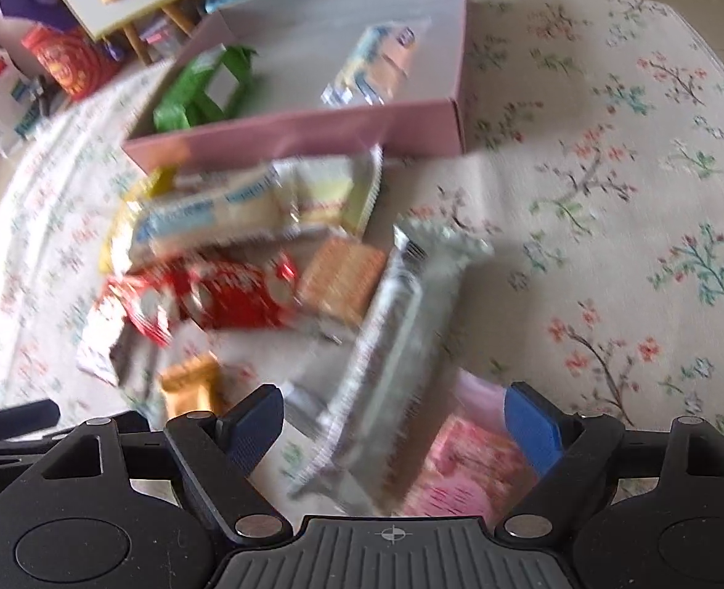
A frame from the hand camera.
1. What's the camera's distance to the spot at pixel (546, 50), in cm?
28.4 cm
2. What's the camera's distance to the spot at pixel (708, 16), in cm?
65.4 cm
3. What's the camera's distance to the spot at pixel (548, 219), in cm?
22.5 cm
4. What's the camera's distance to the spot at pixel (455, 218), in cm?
24.3 cm
